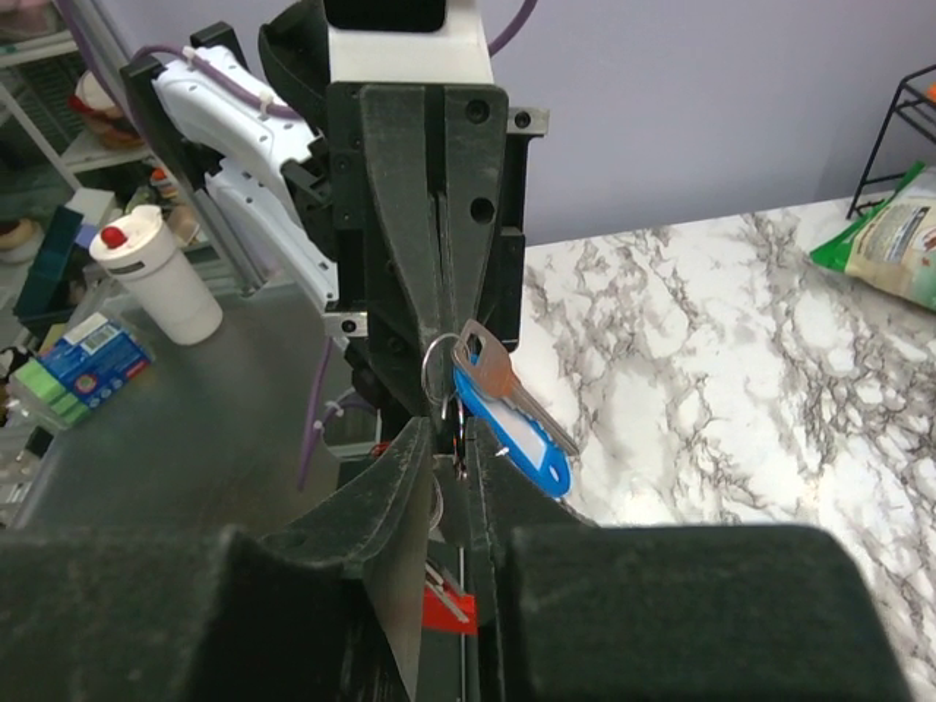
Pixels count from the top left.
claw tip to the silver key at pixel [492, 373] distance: 1.0 in.
